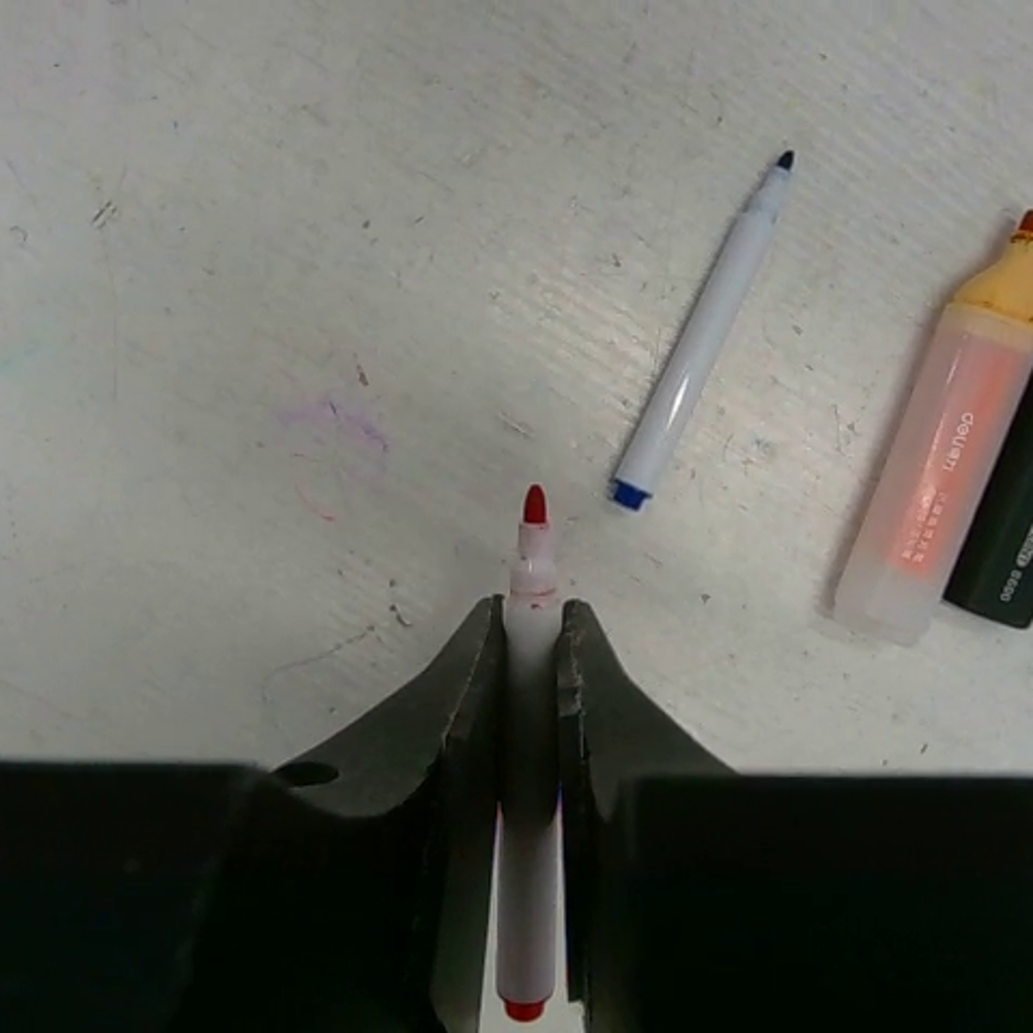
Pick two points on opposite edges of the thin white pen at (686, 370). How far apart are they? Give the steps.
Physical span ≈ 8.7 cm
Endpoints: (624, 504), (789, 151)
Span in the image = √((789 − 624)² + (504 − 151)²) = 390 px
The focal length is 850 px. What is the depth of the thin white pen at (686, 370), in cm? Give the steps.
Depth = focal length × physical span / span in the image = 850 × 8.7 / 390 = 19.0 cm
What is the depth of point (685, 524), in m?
0.204
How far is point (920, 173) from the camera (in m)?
0.194
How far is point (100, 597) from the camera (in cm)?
19.9
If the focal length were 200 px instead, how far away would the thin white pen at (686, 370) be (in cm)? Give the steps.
Depth = focal length × physical span / span in the image = 200 × 8.7 / 390 = 4.5 cm
